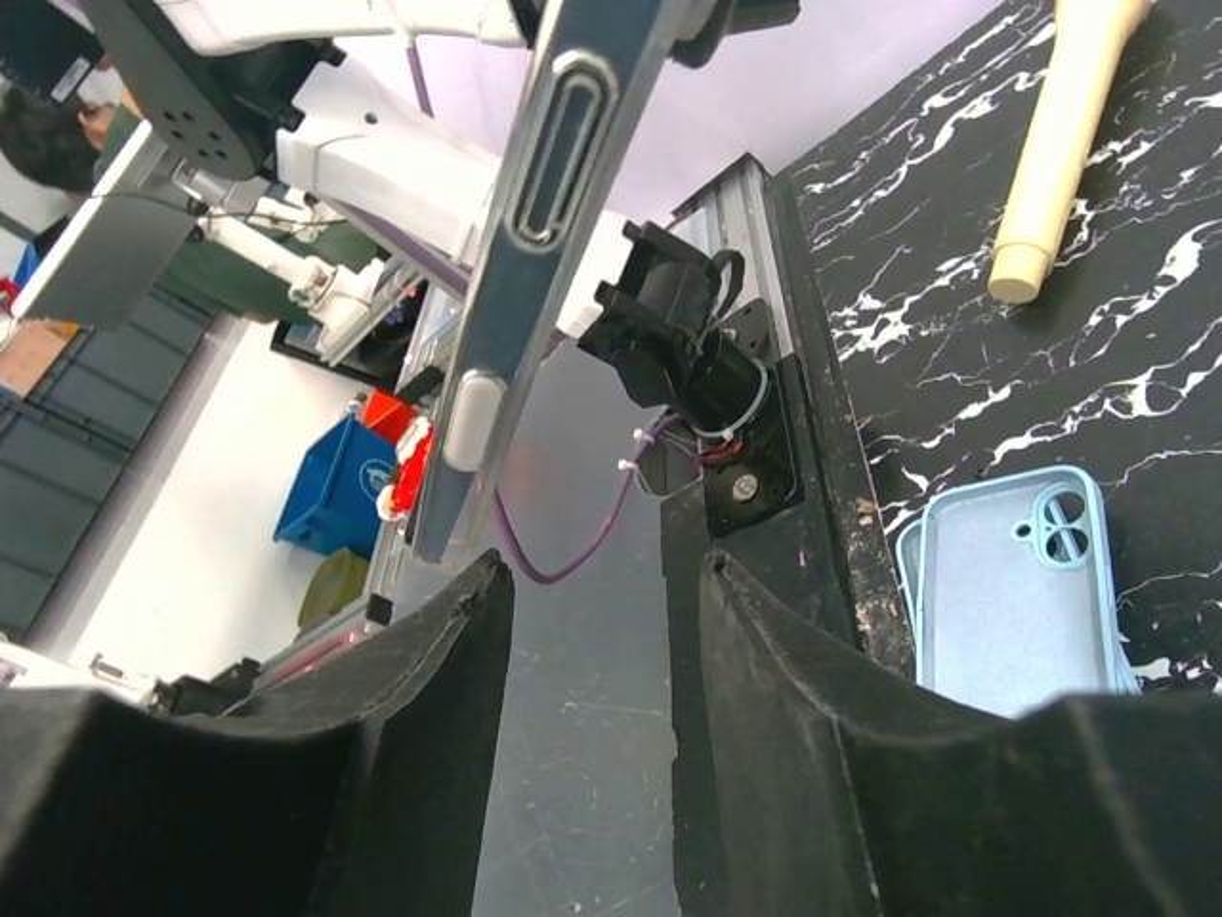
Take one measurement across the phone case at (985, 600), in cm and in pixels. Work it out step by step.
Actual size ≈ 7.8 cm
Edge pixels: (915, 613), (1111, 577)
Size in pixels = √((1111 − 915)² + (613 − 577)²) = 199 px
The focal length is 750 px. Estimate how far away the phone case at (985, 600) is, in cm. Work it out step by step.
Distance from the camera = focal length × actual size / size in pixels = 750 × 7.8 / 199 = 29.4 cm
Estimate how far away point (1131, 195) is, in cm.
39.1
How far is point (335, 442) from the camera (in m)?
2.487
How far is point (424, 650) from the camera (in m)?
0.093
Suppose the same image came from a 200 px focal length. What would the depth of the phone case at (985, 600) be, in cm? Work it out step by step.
Distance from the camera = focal length × actual size / size in pixels = 200 × 7.8 / 199 = 7.8 cm
